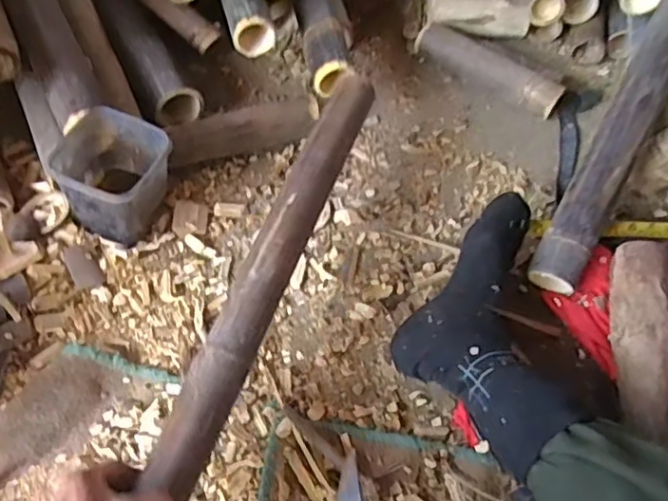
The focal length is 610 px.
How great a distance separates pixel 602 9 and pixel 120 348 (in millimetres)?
869

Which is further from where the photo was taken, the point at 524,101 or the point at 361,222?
the point at 524,101

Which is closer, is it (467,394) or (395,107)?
(467,394)

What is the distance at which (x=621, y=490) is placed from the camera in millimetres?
487

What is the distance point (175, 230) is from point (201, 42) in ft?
1.055

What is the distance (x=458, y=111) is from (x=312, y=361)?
1.505 feet

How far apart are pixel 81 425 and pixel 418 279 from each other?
0.435m

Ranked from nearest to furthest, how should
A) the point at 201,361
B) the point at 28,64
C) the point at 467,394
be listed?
the point at 201,361 → the point at 467,394 → the point at 28,64

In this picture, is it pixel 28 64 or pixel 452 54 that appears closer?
pixel 28 64

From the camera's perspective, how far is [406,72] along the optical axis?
0.991 metres

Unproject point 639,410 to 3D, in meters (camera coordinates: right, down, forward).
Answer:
(0.304, 0.162, 0.633)

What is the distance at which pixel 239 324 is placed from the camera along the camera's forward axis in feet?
1.902

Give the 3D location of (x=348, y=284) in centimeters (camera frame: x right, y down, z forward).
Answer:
(1.6, 4.4, 76.5)

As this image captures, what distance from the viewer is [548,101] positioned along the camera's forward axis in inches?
35.92

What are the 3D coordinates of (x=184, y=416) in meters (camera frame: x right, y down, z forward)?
(-0.133, 0.148, 0.523)

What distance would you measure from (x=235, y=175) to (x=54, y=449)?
16.72 inches

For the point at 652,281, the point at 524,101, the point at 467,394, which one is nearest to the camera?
the point at 467,394

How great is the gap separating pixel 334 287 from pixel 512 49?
49.8 cm

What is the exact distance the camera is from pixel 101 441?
622mm

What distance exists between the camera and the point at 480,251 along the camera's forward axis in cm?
70.0

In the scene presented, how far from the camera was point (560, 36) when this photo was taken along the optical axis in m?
1.024

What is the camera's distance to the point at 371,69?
0.980 m

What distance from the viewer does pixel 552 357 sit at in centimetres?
73.3
